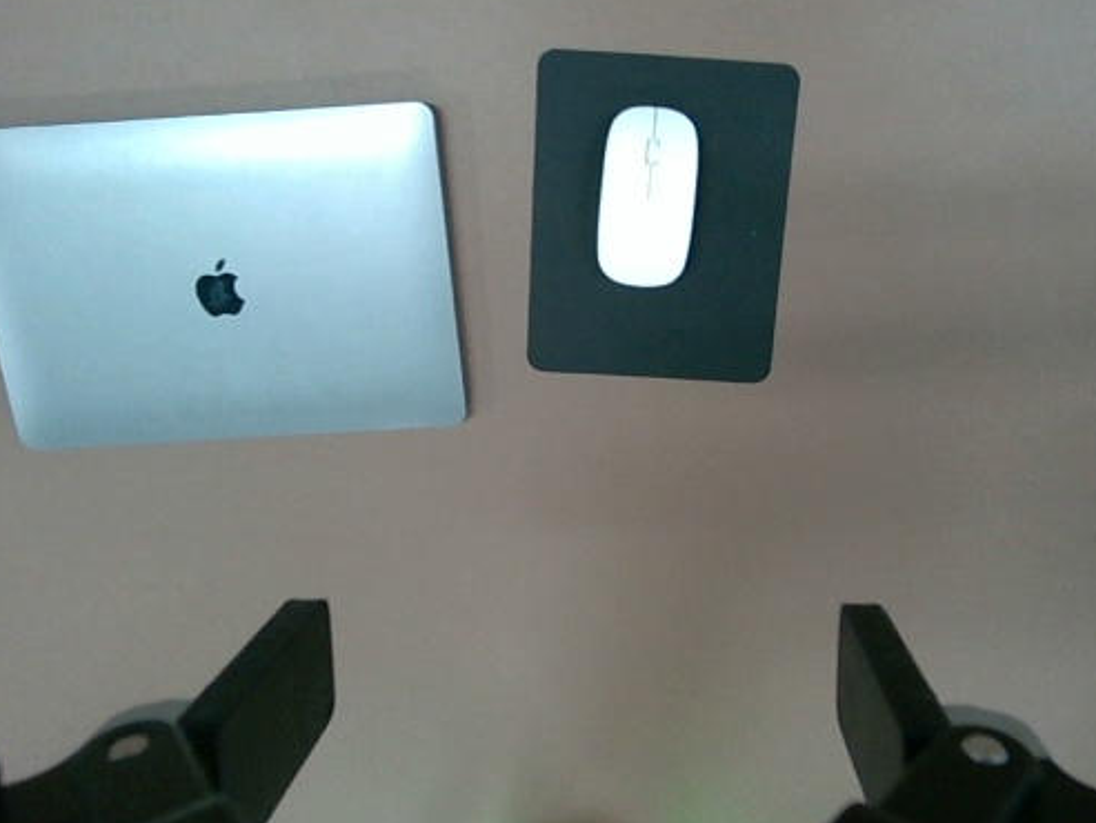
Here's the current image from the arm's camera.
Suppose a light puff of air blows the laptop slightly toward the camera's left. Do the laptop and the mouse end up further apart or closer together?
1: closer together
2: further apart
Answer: 2
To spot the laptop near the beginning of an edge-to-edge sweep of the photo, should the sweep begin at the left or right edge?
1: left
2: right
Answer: 1
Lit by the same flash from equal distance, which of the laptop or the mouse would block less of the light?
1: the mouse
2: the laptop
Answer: 1
